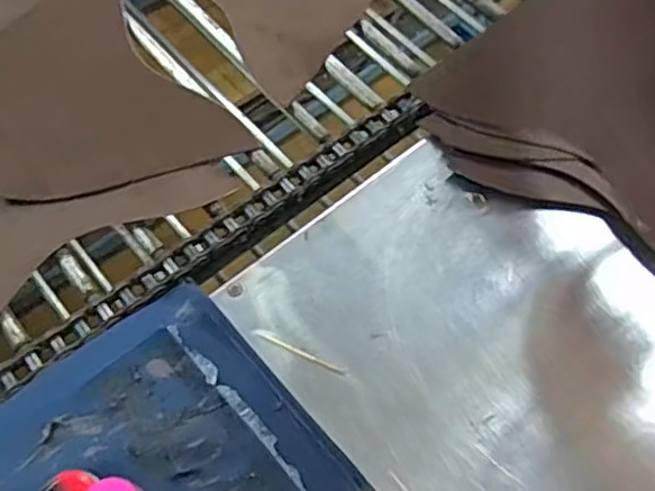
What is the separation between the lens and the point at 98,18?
1.983 feet

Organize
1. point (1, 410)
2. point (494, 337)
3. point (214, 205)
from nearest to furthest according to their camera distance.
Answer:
point (1, 410)
point (494, 337)
point (214, 205)

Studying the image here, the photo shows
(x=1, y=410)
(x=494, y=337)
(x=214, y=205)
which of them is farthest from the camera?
(x=214, y=205)

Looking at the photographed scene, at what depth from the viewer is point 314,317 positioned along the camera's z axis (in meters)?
0.491

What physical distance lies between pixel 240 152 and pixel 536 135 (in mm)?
234

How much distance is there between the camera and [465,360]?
0.487 metres

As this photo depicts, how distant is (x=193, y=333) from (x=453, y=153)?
0.253 m

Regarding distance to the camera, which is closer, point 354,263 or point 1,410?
point 1,410

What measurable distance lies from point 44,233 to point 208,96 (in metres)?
0.180

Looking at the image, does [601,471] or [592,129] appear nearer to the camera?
[601,471]

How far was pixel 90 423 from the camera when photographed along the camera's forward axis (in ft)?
1.404

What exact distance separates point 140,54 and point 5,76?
11.6 centimetres

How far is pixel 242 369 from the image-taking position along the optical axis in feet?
1.511

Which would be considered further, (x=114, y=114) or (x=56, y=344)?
(x=114, y=114)

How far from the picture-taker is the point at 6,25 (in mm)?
584

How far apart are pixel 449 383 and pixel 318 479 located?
0.109 meters

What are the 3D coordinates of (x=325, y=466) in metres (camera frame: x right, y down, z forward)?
(-0.002, 0.136, 0.441)

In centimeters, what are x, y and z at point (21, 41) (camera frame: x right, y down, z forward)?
(-26.6, -17.8, 58.0)

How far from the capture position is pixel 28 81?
56.4 centimetres

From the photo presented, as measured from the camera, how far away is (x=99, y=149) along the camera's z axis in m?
0.549

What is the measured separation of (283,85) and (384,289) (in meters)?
0.208

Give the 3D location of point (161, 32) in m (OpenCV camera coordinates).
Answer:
(-0.150, -0.192, 0.610)

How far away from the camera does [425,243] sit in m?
0.527
